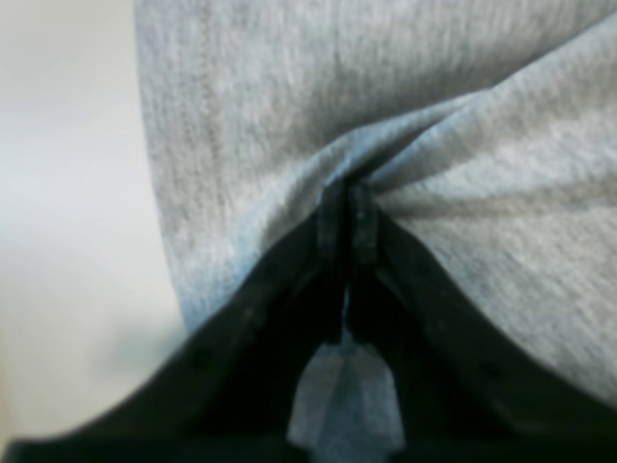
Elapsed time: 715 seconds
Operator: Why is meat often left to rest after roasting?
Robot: Resting lets the juices settle back into the meat so it stays moist when sliced.
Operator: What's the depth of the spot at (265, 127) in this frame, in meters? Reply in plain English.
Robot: From where the picture was taken, the spot at (265, 127) is about 0.128 meters away.
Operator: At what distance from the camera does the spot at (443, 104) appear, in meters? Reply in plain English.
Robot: The spot at (443, 104) has a depth from the camera of 0.110 meters.
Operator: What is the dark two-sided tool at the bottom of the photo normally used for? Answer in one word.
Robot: Gripping
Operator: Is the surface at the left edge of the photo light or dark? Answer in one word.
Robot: Light
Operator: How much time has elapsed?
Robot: 715 seconds
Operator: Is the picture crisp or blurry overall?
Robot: Somewhat blurry
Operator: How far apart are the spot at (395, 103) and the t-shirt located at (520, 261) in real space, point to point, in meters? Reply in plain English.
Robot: The spot at (395, 103) and the t-shirt located at (520, 261) are 0.064 meters apart.
